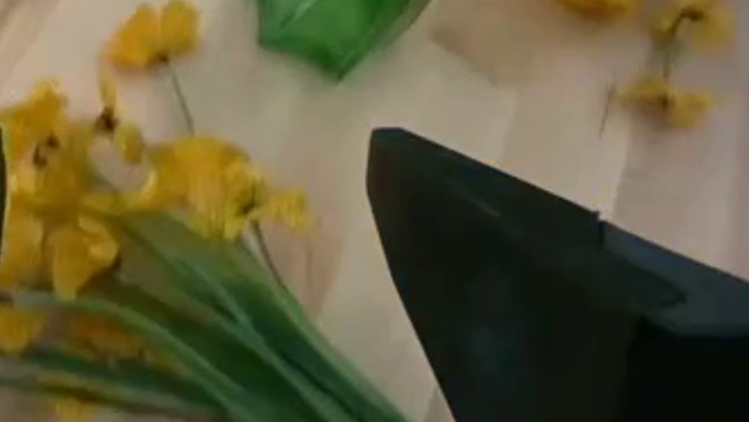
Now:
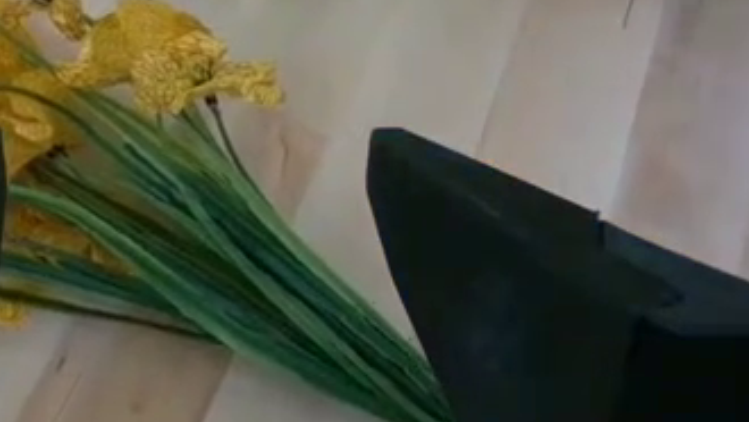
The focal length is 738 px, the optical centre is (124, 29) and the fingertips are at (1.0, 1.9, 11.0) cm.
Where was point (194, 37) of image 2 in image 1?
[238, 166]
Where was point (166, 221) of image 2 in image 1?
[213, 327]
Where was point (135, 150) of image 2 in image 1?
[185, 263]
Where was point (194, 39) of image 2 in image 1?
[238, 168]
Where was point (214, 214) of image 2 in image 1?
[252, 317]
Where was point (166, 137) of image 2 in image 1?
[212, 249]
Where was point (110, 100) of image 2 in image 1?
[164, 218]
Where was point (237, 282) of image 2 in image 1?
[271, 379]
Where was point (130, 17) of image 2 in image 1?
[185, 149]
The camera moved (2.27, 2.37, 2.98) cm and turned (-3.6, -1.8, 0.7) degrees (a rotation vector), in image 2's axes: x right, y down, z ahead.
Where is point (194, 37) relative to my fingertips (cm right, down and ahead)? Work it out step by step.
Match in image 1: (238, 166)
Lens distortion: small
Without the rotation = (238, 166) rotated by (3.6, 1.8, -0.7) degrees = (262, 118)
Parallax in y = 118 - 37 = 81 px
Pixels from centre = 118 - 29 = 89 px
Depth = (focal length · move down - pixels from centre · move ahead) / parallax = (738 · 2.37 - 89 · 2.98) / 81 = (1749.06 - 265.22) / 81 = 1483.84 / 81 = 18.3 cm
Right of the camera = (x - centre x) · depth / focal length = (194 - 124) · 18.3 / 738 = 1.7 cm
Down from the camera = (y - centre y) · depth / focal length = (37 - 29) · 18.3 / 738 = 0.2 cm
From the fingertips = (right, down, depth) - fingertips = (1.7, 0.2, 18.3) - (1.0, 1.9, 11.0) = (0.7, -1.7, 7.3) cm
Between the fingers? no
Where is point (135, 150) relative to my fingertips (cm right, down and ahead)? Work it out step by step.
Match in image 1: (185, 263)
Lens distortion: small
Without the rotation = (185, 263) rotated by (3.6, 1.8, -0.7) degrees = (210, 213)
Parallax in x = 210 - 135 = 75 px
Pixels from centre = 210 - 124 = 86 px
Depth = (focal length · move right - pixels from centre · move ahead) / parallax = (738 · 2.27 - 86 · 2.98) / 75 = (1675.26 - 256.28) / 75 = 1418.98 / 75 = 18.9 cm
Right of the camera = (x - centre x) · depth / focal length = (135 - 124) · 18.9 / 738 = 0.3 cm
Down from the camera = (y - centre y) · depth / focal length = (150 - 29) · 18.9 / 738 = 3.1 cm
From the fingertips = (right, down, depth) - fingertips = (0.3, 3.1, 18.9) - (1.0, 1.9, 11.0) = (-0.7, 1.2, 7.9) cm
Between the fingers? no
